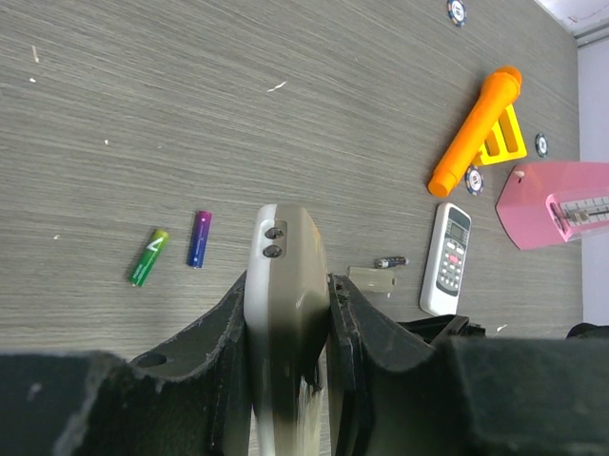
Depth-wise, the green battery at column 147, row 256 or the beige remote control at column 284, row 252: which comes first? the beige remote control
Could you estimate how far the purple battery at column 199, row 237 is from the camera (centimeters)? 31.4 cm
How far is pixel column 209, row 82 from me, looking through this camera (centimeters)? 33.6 cm
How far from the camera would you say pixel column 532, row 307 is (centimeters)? 62.8 cm
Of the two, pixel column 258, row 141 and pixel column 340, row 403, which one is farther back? pixel column 258, row 141
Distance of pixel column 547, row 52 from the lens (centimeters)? 72.2 cm
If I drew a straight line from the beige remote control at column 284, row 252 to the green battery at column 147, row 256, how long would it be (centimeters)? 20.8 cm
